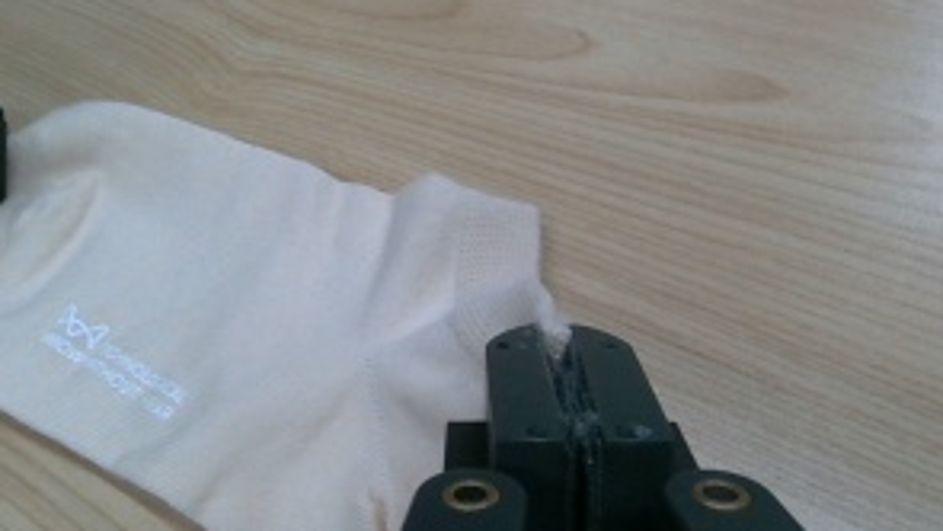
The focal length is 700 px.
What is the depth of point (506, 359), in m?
0.091
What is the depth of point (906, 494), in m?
0.118
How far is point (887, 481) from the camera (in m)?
0.120
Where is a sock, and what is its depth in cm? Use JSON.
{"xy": [218, 311], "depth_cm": 15.9}
